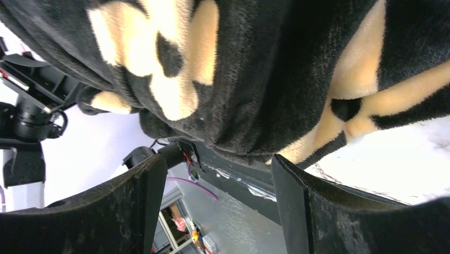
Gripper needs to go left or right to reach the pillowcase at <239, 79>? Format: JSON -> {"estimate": "right"}
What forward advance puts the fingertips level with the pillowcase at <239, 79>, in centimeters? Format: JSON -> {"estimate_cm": 2.7}
